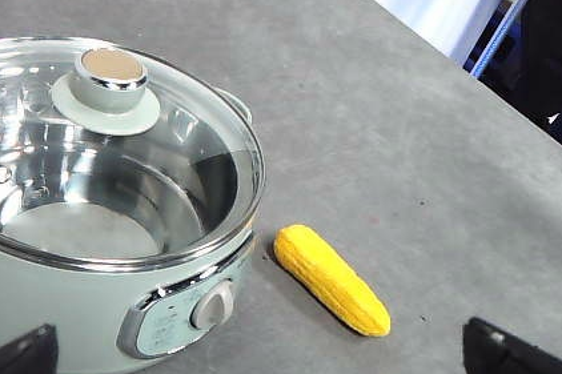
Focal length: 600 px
**Question:** Using column numbers that increase to the right, is the column of the corn the bigger number compared with the lid?
a) no
b) yes
**Answer:** b

**Question:** If the arm on the image's right takes whichever of the two is further right, which does it take, the corn or the lid?
a) the lid
b) the corn
**Answer:** b

